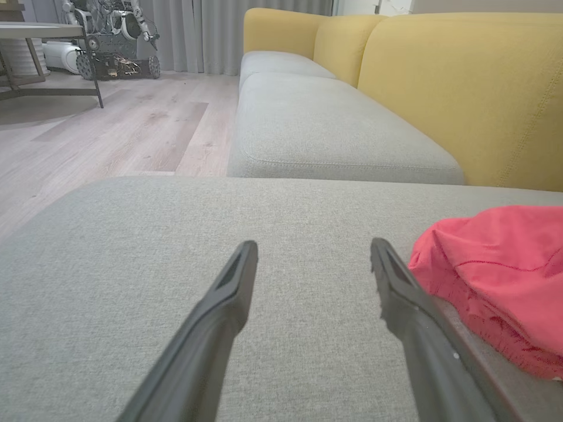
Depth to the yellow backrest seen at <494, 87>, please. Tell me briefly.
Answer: About 63.1 centimetres from the camera.
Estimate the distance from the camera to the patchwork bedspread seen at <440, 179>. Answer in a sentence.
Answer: I can't see the patchwork bedspread here.
